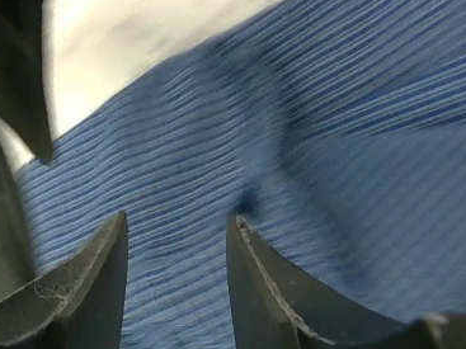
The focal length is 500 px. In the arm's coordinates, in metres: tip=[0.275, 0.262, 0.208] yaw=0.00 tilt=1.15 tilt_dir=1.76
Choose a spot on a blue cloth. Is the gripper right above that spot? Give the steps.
Blue cloth: pixel (395, 119)
Spot straight below the gripper: (288, 256)
Gap right in the picture: about 0.067 m
Gap up in the picture: about 0.074 m
Picture right, in the arm's axes = (cos(yaw), sin(yaw)) = (cos(0.00), sin(0.00)) = (1.000, 0.000)
Picture up, in the arm's axes = (-sin(yaw), cos(yaw)) = (0.000, 1.000)
Move = gap right * picture right + gap up * picture up = 0.067 * (1.000, 0.000) + 0.074 * (0.000, 1.000) = (0.067, 0.074) m
Target = tip + move = (0.275, 0.262) + (0.067, 0.074) = (0.342, 0.336) m
Distance to move = sqrt(0.067^2 + 0.074^2) = 0.100 m
Lined up (within 0.02 m)? 0.100 >= 0.02, so no
